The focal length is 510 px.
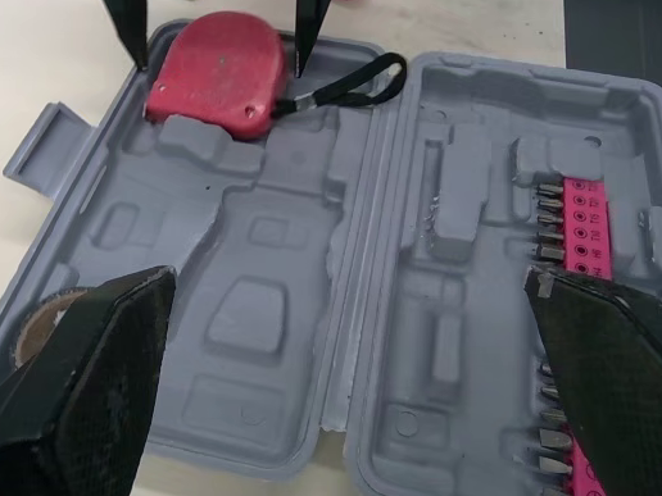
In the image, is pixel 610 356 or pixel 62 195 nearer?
pixel 610 356

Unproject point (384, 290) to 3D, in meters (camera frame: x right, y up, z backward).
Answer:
(0.019, -0.015, -0.180)

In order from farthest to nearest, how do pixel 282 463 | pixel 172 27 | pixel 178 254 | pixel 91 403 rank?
pixel 172 27, pixel 178 254, pixel 282 463, pixel 91 403

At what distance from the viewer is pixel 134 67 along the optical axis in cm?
23.5

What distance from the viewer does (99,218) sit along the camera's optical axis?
0.205 metres

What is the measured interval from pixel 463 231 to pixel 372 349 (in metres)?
0.059

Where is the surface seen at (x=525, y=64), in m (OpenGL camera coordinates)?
(0.090, 0.085, -0.233)

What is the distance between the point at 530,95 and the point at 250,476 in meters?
0.201

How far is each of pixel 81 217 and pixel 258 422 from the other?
11.1 cm

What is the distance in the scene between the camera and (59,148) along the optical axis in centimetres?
20.3

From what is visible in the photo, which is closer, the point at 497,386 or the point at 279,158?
the point at 497,386

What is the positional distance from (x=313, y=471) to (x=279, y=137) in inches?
5.51

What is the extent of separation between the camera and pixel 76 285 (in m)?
0.190

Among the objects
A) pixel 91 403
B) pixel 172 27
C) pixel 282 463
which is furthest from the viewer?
pixel 172 27

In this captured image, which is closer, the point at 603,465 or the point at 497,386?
the point at 603,465

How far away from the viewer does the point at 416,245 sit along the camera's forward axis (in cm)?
19.6

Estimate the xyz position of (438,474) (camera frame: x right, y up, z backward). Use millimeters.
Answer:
(33, -71, -159)

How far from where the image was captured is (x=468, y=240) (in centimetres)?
19.2

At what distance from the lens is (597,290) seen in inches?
3.21

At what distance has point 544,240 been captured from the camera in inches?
7.81

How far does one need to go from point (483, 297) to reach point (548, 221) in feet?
0.140

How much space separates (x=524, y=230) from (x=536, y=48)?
0.127 metres

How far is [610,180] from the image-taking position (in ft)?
0.699
